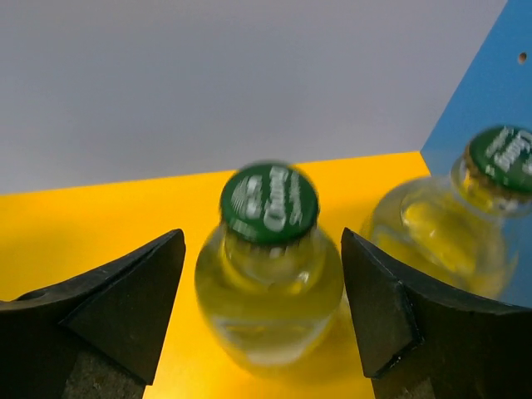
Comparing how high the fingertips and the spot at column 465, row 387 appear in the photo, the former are higher.
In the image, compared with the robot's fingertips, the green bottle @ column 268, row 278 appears lower.
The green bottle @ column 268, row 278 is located 0.043m from the end effector's fingertips.
